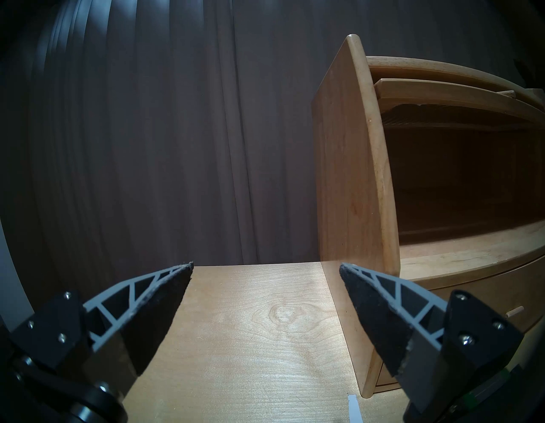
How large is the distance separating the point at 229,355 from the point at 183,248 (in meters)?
0.925

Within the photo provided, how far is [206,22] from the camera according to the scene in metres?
0.872

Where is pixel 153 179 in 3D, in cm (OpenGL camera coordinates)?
(-61.6, 16.5, -105.7)

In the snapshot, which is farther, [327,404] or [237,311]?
[237,311]

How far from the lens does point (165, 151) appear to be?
102.5 centimetres

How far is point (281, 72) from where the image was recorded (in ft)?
3.070

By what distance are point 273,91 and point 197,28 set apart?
517mm

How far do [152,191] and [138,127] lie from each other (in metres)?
0.348

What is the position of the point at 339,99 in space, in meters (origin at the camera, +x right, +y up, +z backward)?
(0.086, 0.137, -0.243)

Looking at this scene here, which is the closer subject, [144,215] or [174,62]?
[174,62]

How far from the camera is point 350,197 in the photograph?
0.768 feet

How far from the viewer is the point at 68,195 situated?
44.33 inches

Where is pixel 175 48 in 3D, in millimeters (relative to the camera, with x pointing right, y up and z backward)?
(-482, 826, -918)

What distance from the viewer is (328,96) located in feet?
0.938

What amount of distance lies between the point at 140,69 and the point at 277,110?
769 mm

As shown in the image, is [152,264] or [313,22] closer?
[313,22]

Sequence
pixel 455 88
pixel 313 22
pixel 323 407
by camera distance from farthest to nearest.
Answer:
1. pixel 313 22
2. pixel 323 407
3. pixel 455 88

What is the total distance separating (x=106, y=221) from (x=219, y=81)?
3.374ft

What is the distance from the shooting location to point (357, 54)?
181 mm

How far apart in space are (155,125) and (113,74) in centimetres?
43.3

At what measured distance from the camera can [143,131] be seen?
1.014 m

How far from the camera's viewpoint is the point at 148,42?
918mm

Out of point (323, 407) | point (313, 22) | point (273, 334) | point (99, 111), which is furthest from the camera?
point (99, 111)
